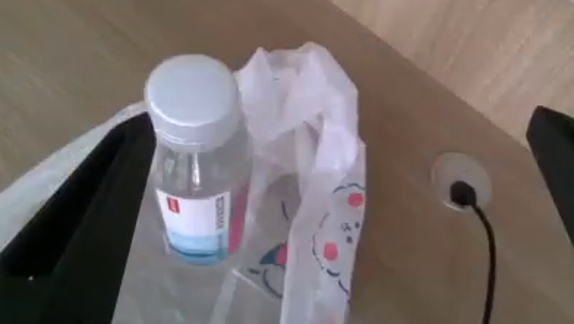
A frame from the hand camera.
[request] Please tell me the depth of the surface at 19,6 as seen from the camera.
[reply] about 0.350 meters
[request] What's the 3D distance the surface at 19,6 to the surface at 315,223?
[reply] about 0.270 meters
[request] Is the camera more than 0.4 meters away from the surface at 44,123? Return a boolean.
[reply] false
